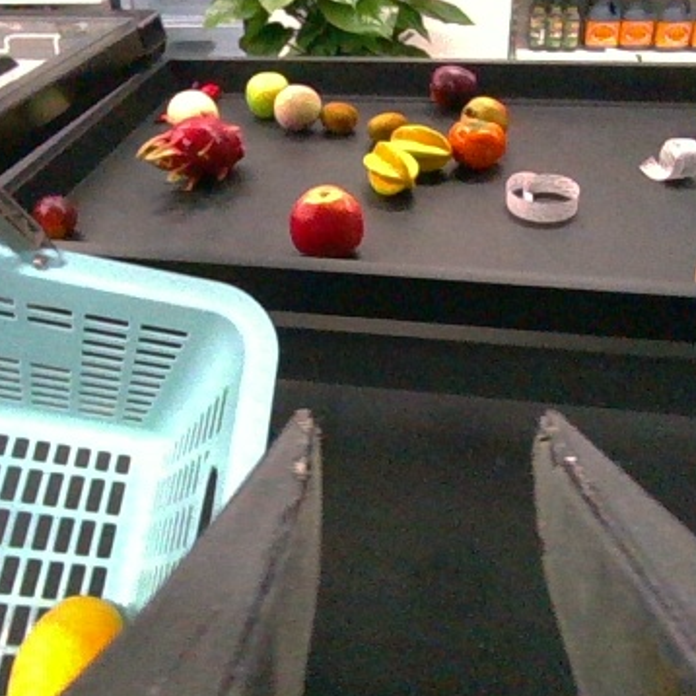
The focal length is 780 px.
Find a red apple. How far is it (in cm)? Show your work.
Position in the image: (329, 220)
Opposite edges: (288, 221), (364, 221)
Apparent size = 364 - 288 = 76 px
Physical size ≈ 9.6 cm
Distance = focal length * physical size / apparent size = 780 * 9.6 / 76 = 98.5 cm
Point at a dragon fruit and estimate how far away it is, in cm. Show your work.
Position in the image: (193, 148)
Opposite edges: (169, 181), (218, 115)
Apparent size = sqrt((218 - 169)^2 + (181 - 115)^2) = 82 px
Physical size ≈ 12.6 cm
Distance = focal length * physical size / apparent size = 780 * 12.6 / 82 = 119.9 cm
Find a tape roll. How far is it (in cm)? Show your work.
Position in the image: (541, 193)
Opposite edges: (506, 196), (578, 202)
Apparent size = sqrt((578 - 506)^2 + (202 - 196)^2) = 72 px
Physical size ≈ 9.8 cm
Distance = focal length * physical size / apparent size = 780 * 9.8 / 72 = 106.2 cm
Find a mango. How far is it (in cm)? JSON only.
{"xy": [65, 648], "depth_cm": 42.7}
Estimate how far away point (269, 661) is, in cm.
7.1
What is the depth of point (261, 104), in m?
1.404
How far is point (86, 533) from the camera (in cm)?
51.6
